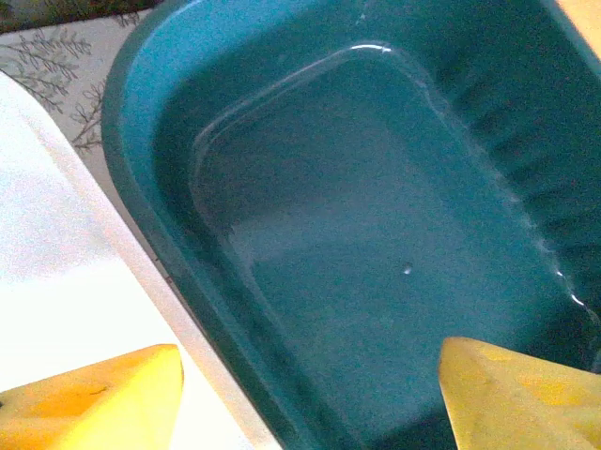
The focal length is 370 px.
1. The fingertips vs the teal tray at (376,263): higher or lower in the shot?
Lower
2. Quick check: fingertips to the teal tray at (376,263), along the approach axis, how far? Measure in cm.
7.8 cm
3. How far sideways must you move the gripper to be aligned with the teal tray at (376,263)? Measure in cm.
Right: 3.2 cm
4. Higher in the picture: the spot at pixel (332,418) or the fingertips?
The fingertips
